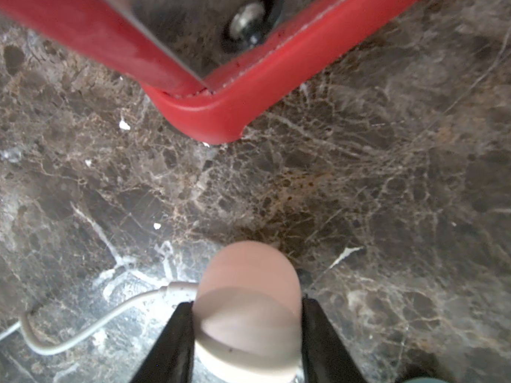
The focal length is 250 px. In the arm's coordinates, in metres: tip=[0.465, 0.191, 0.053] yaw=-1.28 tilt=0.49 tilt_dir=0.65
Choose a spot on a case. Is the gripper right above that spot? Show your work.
Case: at (249, 337)
Spot straight below the gripper: (249, 314)
Offset right in the image ≈ 0.002 m
Offset up in the image ≈ 0.001 m
Image right, in the arm's axes = (cos(yaw), sin(yaw)) = (cos(-1.28), sin(-1.28)) = (0.287, -0.958)
Image up, in the arm's axes = (-sin(yaw), cos(yaw)) = (0.958, 0.287)
Move = offset right × image right + offset up × image up = 0.002 × (0.287, -0.958) + 0.001 × (0.958, 0.287) = (0.002, -0.002) m
Target = tip + move = (0.465, 0.191) + (0.002, -0.002) = (0.467, 0.189) m
Distance to move = √(0.002² + (-0.002)²) = 0.003 m
Lined up (within 0.02 m)? 0.003 < 0.02, so yes
